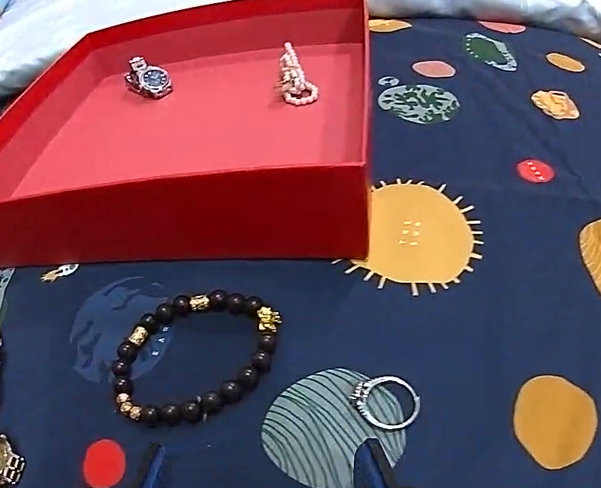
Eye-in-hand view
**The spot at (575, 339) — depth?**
roughly 166 mm

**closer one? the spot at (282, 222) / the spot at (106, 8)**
the spot at (282, 222)

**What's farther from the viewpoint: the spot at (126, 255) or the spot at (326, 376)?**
the spot at (126, 255)

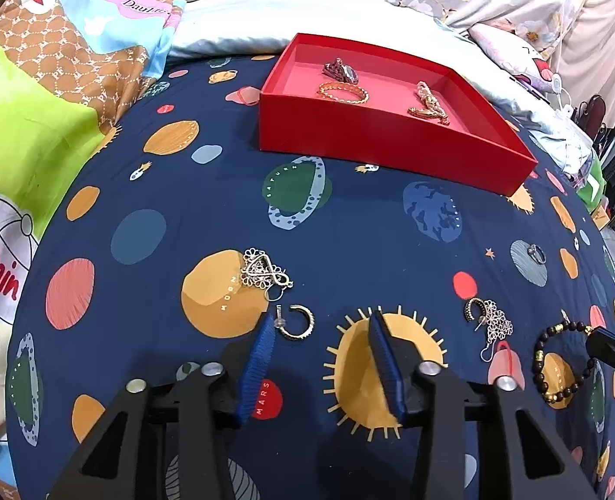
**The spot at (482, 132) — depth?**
roughly 242 mm

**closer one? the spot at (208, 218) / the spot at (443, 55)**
the spot at (208, 218)

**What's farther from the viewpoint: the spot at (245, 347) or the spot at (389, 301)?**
the spot at (389, 301)

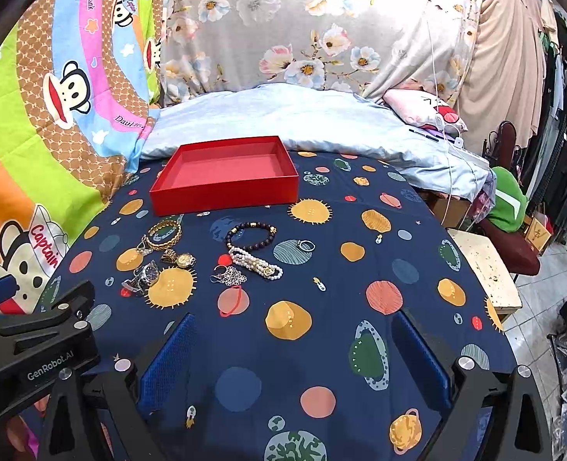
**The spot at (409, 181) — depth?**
roughly 625 mm

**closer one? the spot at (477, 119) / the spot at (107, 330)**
the spot at (107, 330)

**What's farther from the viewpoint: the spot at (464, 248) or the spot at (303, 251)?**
the spot at (464, 248)

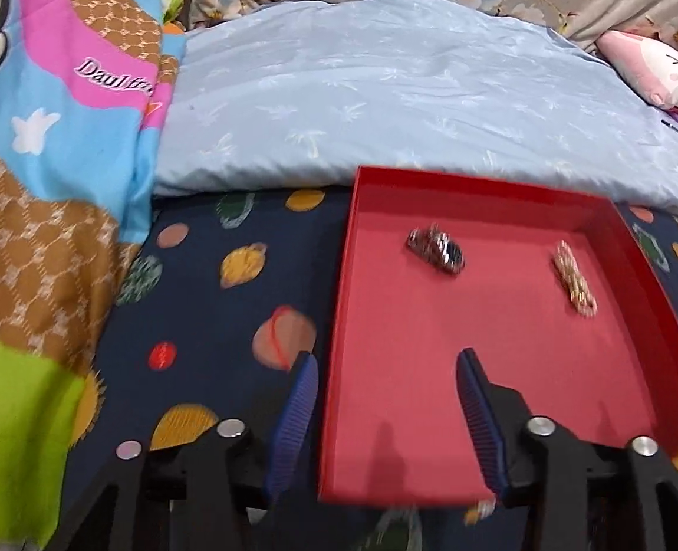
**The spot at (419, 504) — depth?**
roughly 163 mm

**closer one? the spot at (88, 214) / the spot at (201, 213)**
the spot at (88, 214)

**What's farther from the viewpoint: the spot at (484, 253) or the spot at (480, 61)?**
the spot at (480, 61)

